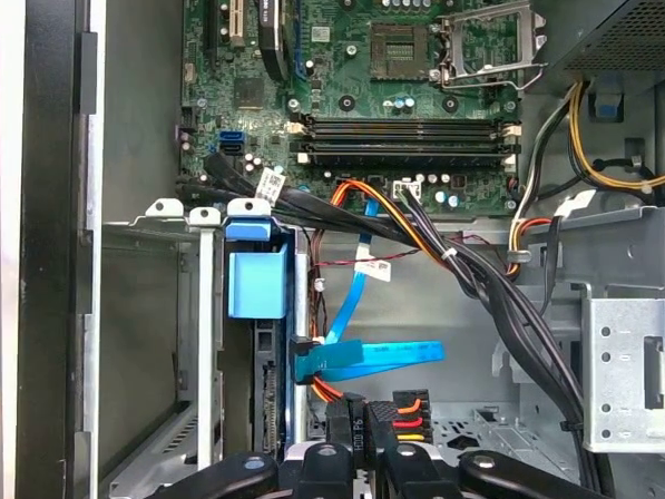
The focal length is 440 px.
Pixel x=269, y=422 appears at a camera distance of 0.180 metres.
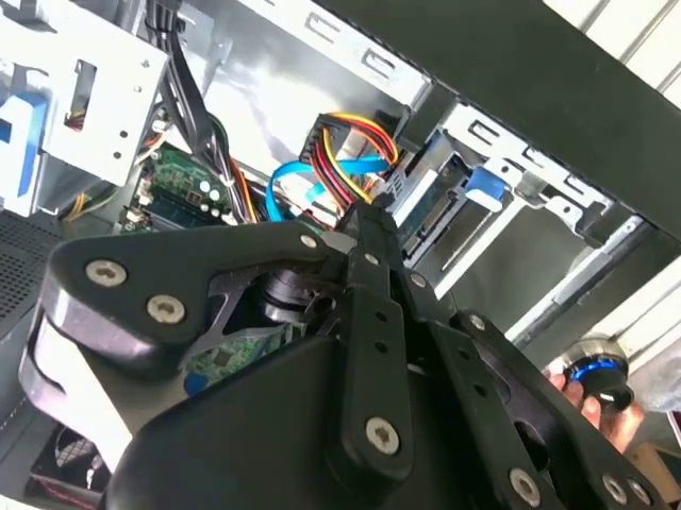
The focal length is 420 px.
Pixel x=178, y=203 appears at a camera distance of 0.336 metres.
